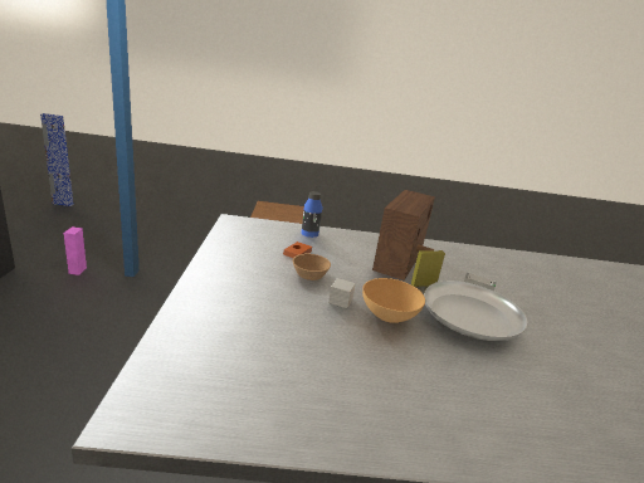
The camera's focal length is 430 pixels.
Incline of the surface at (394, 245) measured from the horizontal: 90°
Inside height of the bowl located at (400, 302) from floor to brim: 0.043 metres
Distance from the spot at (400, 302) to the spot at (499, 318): 0.207 metres
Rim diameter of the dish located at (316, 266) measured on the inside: 0.079 metres
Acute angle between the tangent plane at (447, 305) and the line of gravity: 90°
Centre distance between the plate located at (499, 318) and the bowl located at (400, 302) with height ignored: 0.174 metres
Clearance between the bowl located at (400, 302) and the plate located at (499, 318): 0.017 metres
